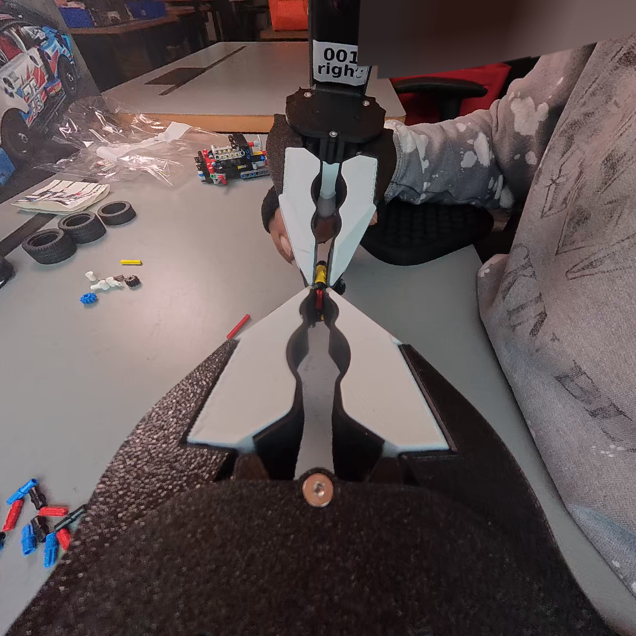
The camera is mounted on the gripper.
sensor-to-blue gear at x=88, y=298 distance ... 27.6 centimetres.
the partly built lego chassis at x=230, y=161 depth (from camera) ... 44.2 centimetres.
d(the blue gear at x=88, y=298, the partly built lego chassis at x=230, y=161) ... 30.5 centimetres.
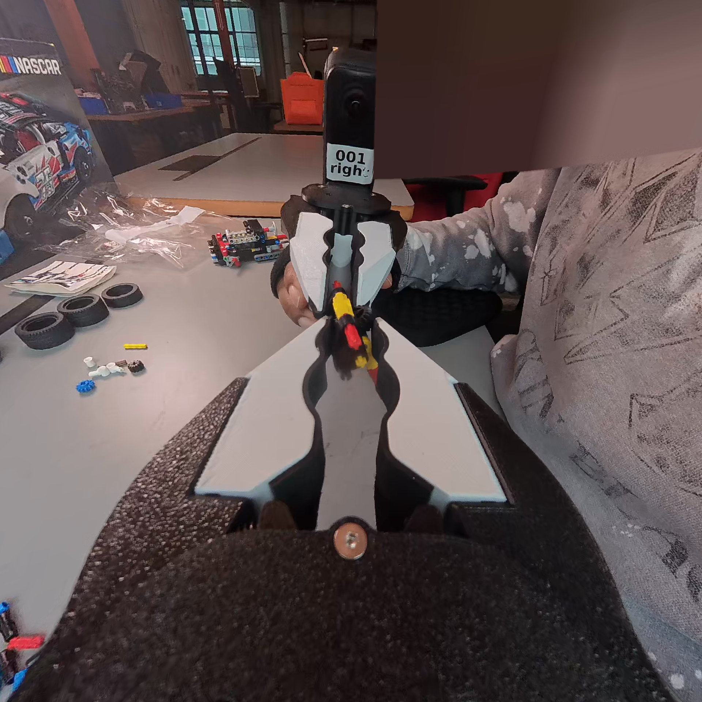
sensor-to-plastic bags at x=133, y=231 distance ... 49.3 centimetres.
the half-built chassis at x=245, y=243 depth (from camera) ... 49.0 centimetres.
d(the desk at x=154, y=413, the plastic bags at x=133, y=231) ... 38.9 centimetres.
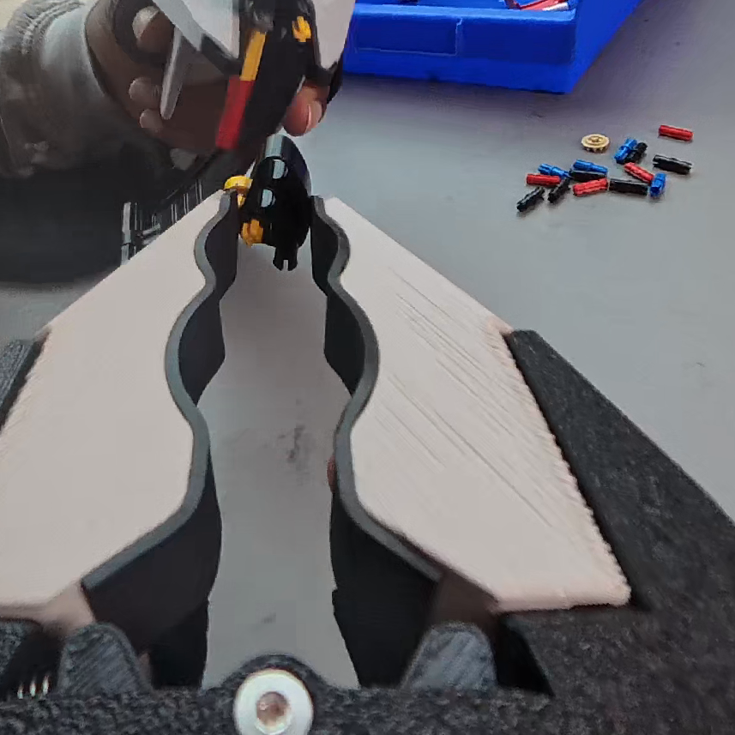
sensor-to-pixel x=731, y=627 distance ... 7.0 centimetres.
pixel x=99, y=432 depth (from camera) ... 7.8 centimetres.
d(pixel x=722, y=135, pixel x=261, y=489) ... 28.1 centimetres.
